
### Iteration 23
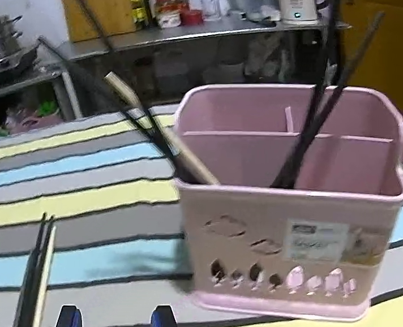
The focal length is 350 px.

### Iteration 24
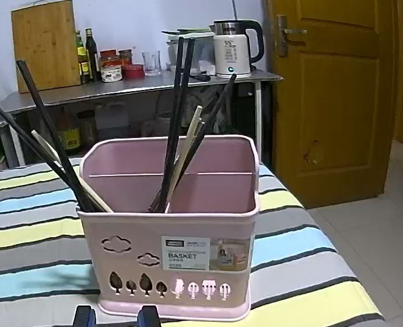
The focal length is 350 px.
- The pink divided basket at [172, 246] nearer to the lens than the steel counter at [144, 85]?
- yes
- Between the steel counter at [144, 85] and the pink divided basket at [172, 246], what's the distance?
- I get 118.0cm.
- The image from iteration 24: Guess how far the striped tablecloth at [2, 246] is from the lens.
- That's 39.5cm.
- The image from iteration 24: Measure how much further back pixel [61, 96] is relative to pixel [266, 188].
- 77.8cm, approximately.
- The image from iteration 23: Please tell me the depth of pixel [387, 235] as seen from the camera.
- About 19.1cm from the camera.
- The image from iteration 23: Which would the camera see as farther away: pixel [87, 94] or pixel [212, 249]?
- Pixel [87, 94] is further.
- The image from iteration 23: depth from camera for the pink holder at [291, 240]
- I'd say 20.7cm.
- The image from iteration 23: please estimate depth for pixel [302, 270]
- I'd estimate 21.9cm.
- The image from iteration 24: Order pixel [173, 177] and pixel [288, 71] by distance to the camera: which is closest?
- Pixel [173, 177] sits closer.
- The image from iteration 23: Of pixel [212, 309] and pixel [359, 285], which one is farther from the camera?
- I think pixel [212, 309].
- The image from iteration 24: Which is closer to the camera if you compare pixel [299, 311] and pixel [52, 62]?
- I'd say pixel [299, 311].
